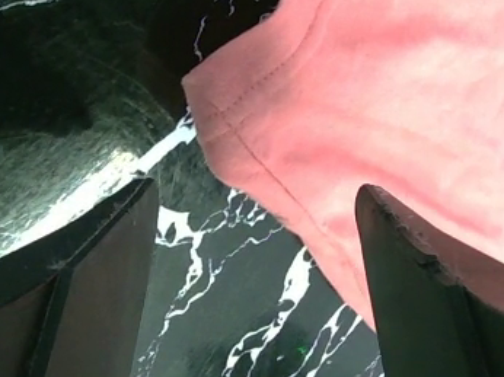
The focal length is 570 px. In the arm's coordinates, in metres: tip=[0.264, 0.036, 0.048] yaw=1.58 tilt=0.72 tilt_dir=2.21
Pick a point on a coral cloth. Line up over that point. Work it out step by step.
Coral cloth: at (497, 51)
Where the gripper would land: (218, 163)
Error right in the image ~ 0.152 m
Error up in the image ~ 0.001 m
Image right, in the arm's axes = (cos(yaw), sin(yaw)) = (cos(1.58), sin(1.58)) = (-0.009, 1.000)
Image up, in the arm's axes = (-sin(yaw), cos(yaw)) = (-1.000, -0.009)
Move = error right * image right + error up * image up = 0.152 * (-0.009, 1.000) + 0.001 * (-1.000, -0.009) = (-0.002, 0.152) m
Goal = tip + move = (0.264, 0.036) + (-0.002, 0.152) = (0.262, 0.188) m
Distance to move = sqrt((-0.002)**2 + 0.152**2) = 0.152 m
Lined up already (within 0.02 m)? 0.152 >= 0.02, so no
